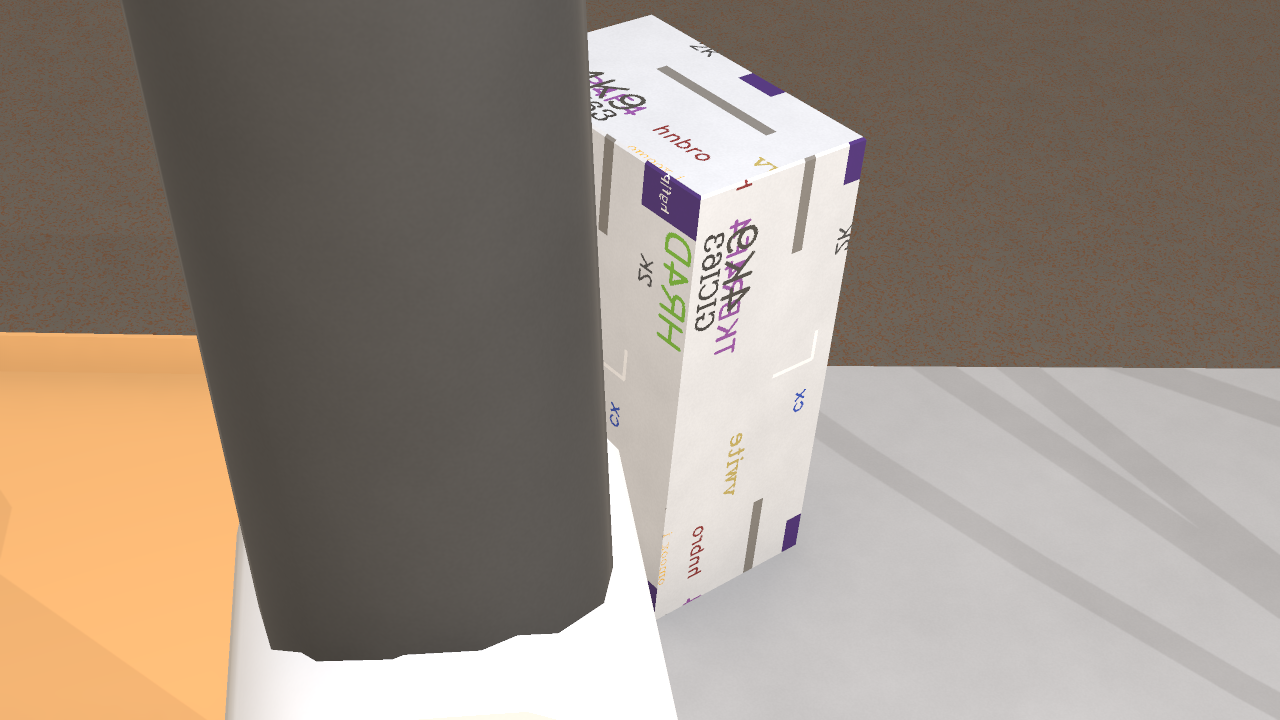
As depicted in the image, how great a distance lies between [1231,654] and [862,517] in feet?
0.447

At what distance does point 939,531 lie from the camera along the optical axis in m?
0.615

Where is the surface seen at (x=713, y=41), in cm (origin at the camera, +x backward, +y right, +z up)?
(-289.2, 12.8, 55.4)

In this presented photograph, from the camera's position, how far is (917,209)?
97.44 inches

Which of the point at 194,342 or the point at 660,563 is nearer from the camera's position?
the point at 660,563

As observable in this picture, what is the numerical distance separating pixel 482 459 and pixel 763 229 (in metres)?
0.234

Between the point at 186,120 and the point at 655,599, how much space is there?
1.133ft

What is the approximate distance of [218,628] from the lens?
21.43 inches

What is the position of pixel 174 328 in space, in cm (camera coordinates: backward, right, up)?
(-209.3, -58.6, 4.0)

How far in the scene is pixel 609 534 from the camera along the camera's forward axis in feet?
1.083

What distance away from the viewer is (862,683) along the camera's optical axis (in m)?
0.550

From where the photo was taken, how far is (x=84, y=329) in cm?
207.7

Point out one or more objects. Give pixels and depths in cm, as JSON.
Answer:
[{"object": "box", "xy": [712, 296], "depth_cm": 49.4}]

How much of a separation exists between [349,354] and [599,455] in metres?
0.065

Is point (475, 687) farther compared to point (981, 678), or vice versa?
point (981, 678)

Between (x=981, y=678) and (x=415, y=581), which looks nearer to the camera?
(x=415, y=581)

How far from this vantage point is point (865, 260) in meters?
2.348

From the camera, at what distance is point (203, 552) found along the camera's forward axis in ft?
1.879
